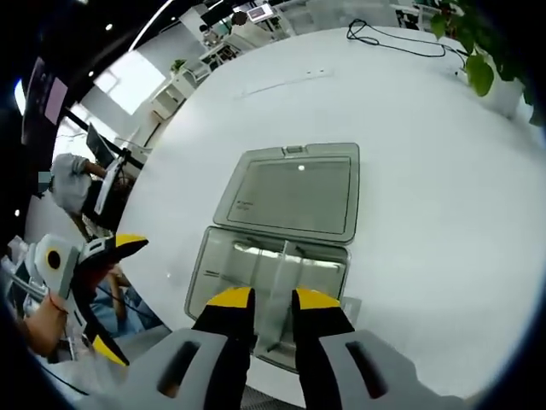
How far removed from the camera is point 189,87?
2711 mm

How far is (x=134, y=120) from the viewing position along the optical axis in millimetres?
3184

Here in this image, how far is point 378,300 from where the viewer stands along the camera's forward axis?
5.35 inches

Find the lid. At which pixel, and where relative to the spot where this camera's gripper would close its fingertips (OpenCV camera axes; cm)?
(295,192), offset (2.0, -8.0, 7.3)

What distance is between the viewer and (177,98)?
3587mm

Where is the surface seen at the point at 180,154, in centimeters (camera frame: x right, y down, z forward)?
(-26.4, -15.4, 44.5)

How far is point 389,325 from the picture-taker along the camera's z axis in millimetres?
119

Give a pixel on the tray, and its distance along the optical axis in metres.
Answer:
(223, 266), 0.224 metres

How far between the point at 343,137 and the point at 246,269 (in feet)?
0.717

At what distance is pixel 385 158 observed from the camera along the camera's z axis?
188 millimetres

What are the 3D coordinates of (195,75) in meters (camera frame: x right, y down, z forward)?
(-1.481, -2.525, 2.493)

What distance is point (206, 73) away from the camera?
244.7cm

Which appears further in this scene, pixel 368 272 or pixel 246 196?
pixel 246 196

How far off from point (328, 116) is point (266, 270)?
248mm

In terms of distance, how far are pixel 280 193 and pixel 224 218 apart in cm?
7.5

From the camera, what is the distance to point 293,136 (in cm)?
27.1

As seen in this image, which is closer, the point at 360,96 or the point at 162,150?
the point at 360,96

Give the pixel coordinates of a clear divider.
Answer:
(280, 272)

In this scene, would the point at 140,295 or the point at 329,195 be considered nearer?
the point at 329,195

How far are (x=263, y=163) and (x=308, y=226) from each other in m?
0.114
